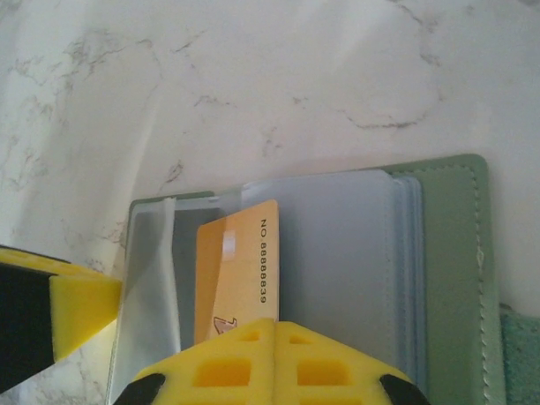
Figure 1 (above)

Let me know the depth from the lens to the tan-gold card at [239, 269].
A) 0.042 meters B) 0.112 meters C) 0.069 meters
B

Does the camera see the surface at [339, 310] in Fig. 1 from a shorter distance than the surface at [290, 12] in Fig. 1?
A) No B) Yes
B

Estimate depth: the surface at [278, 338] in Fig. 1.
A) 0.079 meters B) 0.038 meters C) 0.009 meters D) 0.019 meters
A

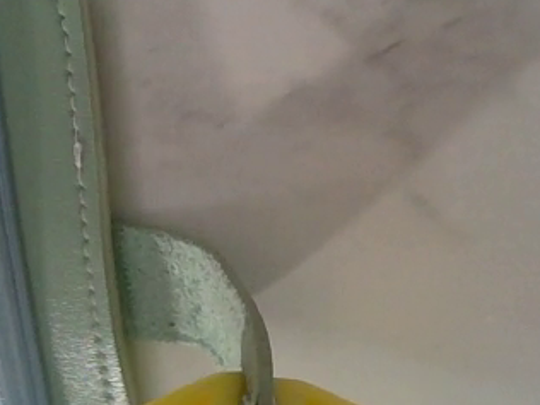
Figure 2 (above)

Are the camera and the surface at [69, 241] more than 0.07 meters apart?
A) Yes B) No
A

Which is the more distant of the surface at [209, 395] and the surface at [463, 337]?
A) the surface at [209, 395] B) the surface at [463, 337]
B

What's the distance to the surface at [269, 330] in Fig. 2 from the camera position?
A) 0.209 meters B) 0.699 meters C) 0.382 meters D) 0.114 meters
D

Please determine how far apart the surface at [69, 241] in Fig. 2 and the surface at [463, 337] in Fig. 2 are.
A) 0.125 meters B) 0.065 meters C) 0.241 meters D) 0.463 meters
B

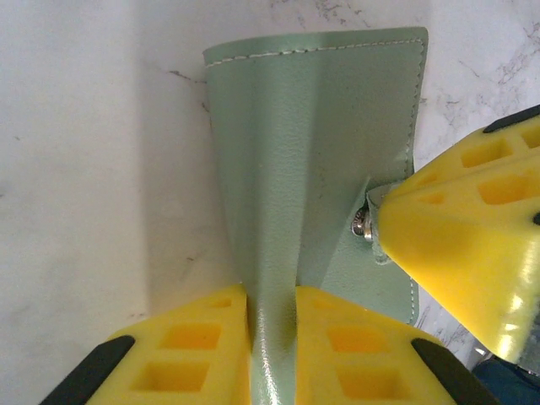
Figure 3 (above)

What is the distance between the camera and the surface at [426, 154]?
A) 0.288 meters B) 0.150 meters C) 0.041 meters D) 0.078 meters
B

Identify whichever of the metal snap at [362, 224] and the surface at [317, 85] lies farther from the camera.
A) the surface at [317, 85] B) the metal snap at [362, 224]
B

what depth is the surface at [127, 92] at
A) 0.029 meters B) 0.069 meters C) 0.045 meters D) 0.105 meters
B

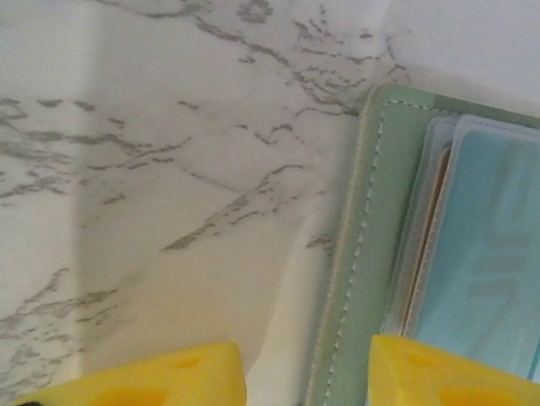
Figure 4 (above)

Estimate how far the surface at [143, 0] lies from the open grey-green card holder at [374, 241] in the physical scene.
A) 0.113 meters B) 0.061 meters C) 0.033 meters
B

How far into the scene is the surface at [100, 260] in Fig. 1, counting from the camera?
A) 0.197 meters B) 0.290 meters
A

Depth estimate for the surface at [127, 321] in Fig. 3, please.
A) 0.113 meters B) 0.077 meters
B

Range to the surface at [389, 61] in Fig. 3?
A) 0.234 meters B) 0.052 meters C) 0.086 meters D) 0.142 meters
C

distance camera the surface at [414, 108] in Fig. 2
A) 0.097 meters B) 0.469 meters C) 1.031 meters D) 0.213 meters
A

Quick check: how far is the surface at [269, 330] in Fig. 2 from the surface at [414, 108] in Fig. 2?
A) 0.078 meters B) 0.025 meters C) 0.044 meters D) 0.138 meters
C

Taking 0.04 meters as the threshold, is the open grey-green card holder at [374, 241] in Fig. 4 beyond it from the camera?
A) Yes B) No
A

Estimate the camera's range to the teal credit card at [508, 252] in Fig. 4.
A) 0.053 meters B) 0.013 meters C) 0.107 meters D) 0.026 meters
C

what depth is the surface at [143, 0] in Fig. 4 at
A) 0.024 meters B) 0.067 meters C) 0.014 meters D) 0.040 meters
B

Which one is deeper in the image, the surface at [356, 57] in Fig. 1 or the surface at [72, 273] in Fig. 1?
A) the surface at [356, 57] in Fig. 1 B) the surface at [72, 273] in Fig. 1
B

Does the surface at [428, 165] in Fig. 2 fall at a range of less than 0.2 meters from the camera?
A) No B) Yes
B

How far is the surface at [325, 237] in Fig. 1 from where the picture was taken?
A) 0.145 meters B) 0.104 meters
B

